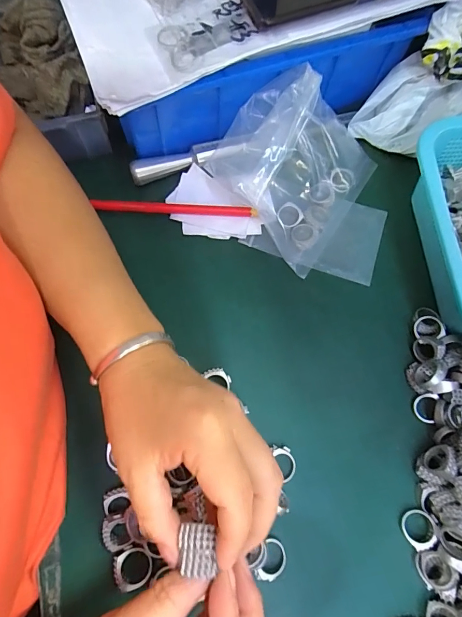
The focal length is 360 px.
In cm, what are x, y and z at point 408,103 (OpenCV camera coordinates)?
(16.1, -18.5, 32.7)

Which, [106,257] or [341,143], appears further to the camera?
[341,143]

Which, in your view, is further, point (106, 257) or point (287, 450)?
point (287, 450)

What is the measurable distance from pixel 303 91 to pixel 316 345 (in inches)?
8.17

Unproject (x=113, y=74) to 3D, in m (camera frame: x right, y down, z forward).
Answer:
(-0.087, -0.172, 0.268)

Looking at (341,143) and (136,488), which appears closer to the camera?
(136,488)

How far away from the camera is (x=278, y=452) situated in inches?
10.74

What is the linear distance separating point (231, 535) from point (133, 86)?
289 mm

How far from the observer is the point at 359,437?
289 millimetres

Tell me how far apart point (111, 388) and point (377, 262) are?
0.253 m

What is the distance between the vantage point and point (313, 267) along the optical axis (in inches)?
12.95

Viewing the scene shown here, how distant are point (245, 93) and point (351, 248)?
164mm

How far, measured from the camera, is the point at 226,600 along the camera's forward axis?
0.178 m

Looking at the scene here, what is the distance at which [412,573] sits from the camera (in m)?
0.261

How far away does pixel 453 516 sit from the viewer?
248 millimetres

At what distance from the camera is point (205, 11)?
0.896 ft

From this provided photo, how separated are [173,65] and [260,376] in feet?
0.809

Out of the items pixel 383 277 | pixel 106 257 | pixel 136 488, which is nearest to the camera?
pixel 136 488

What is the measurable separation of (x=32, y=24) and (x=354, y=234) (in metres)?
0.340

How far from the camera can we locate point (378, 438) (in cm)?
28.8

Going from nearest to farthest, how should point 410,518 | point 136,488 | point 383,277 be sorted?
point 136,488
point 410,518
point 383,277

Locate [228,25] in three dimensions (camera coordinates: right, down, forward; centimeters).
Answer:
(-0.2, -20.8, 26.6)

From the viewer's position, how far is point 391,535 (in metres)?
0.268
